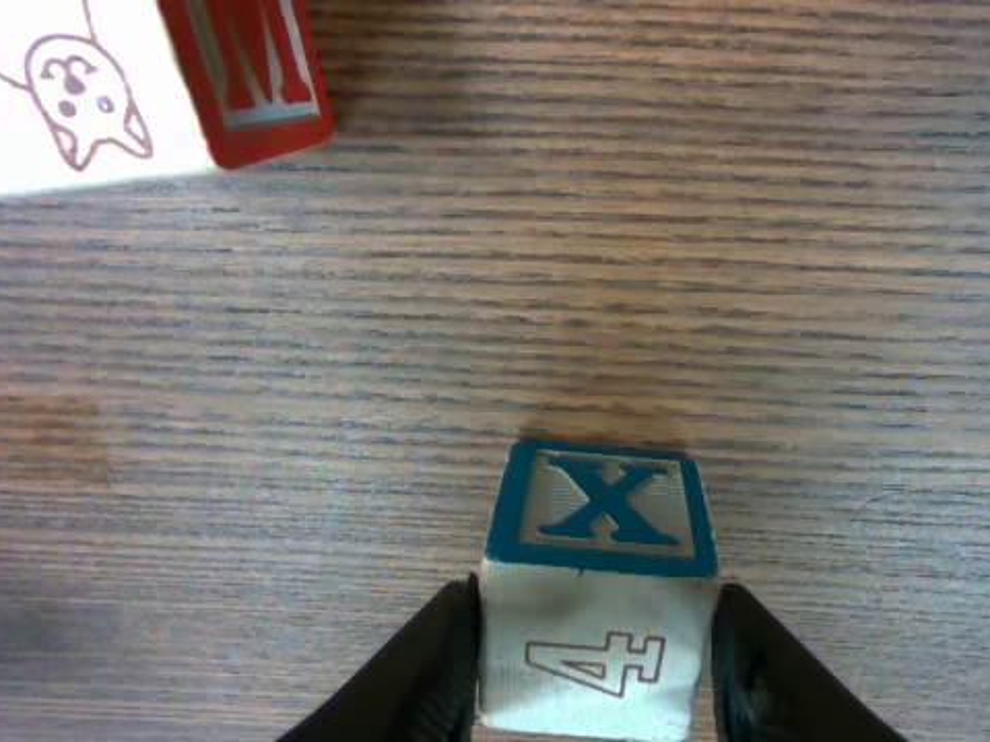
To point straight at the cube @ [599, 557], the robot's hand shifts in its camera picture up.
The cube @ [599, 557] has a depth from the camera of 0.086 m.
